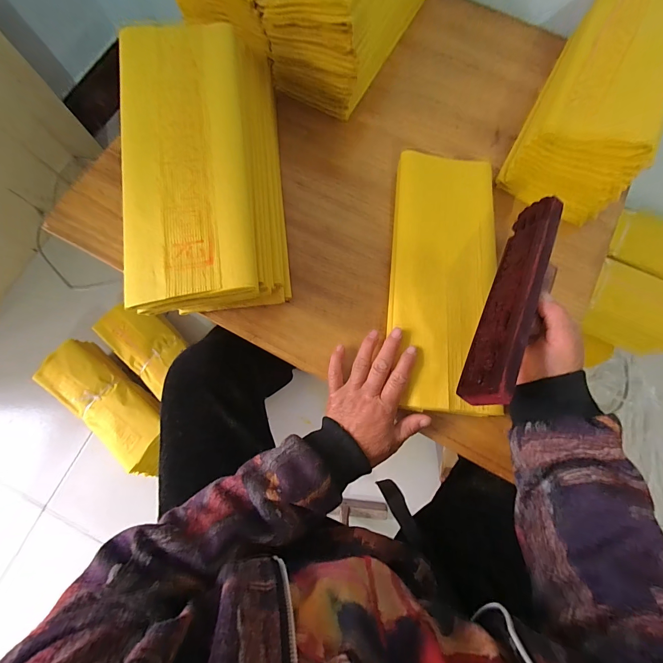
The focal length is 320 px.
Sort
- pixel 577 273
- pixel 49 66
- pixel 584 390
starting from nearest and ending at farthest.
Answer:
1. pixel 584 390
2. pixel 577 273
3. pixel 49 66

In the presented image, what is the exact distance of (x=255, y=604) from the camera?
19.1cm

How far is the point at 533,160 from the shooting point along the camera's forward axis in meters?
0.40

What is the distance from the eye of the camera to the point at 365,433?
336 millimetres

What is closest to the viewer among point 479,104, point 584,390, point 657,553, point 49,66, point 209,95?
point 657,553

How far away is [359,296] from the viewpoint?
1.327 feet

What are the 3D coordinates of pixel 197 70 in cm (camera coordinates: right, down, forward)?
(-14.3, -27.9, 34.4)

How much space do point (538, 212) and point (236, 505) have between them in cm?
43.0

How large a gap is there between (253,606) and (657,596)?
265mm

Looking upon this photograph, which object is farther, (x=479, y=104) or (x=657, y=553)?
(x=479, y=104)

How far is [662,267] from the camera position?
2.285 feet

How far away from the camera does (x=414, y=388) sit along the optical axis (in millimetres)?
350

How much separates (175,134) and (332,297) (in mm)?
236

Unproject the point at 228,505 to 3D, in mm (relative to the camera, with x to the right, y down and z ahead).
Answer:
(-91, 154, 285)

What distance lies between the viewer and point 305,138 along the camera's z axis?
45.9cm

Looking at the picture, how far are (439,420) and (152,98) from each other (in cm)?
46.4

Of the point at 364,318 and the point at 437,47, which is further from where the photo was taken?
the point at 437,47

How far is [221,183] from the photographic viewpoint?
31.0 cm

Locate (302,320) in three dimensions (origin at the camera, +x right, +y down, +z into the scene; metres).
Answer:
(-0.035, -0.014, 0.395)

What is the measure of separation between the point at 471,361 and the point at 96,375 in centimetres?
76.3

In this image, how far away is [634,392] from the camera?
0.82m

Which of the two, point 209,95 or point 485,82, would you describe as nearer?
point 209,95

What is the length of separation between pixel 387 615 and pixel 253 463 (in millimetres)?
171
